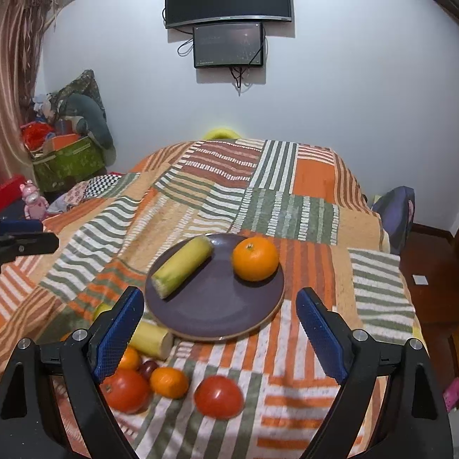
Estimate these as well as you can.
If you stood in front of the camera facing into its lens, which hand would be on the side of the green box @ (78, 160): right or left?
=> Right
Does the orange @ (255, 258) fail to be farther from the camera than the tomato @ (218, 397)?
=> No
